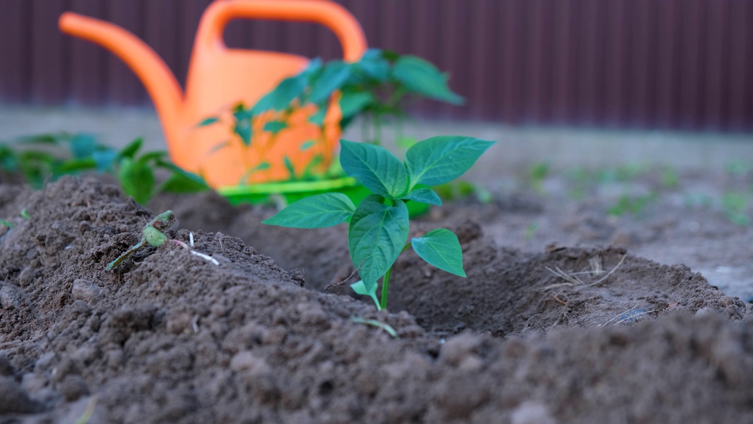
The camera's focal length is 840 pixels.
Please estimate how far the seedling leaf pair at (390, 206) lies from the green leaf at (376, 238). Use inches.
0.9 inches
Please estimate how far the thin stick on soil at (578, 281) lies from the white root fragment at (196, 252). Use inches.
9.4 inches
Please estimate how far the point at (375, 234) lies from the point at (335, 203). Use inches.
1.3 inches
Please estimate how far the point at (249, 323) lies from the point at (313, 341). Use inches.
1.3 inches
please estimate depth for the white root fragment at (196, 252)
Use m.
0.434 meters
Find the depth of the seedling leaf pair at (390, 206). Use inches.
17.6 inches
